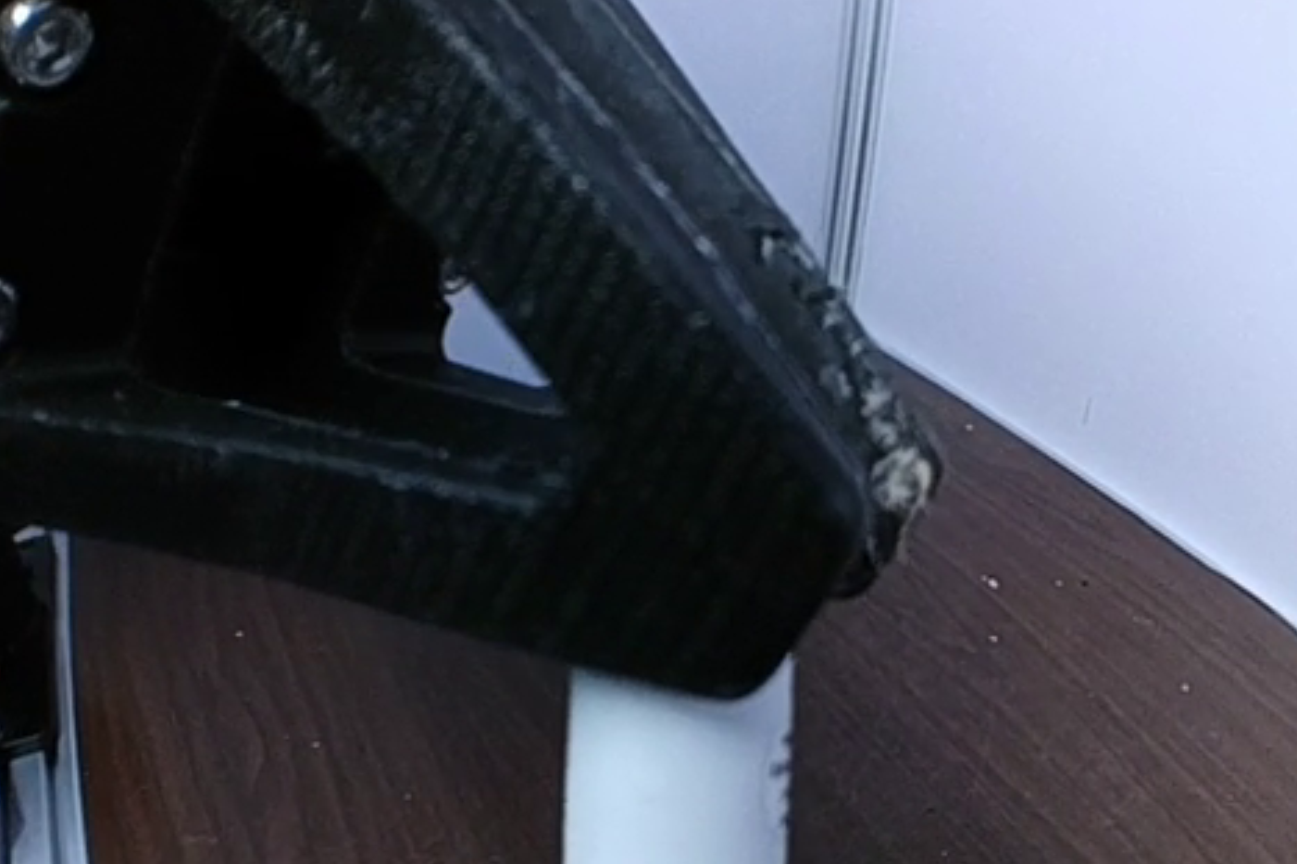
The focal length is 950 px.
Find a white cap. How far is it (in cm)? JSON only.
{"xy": [673, 776], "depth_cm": 5.6}
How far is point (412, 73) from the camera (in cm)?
4.3
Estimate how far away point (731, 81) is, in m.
0.750
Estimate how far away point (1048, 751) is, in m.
0.456
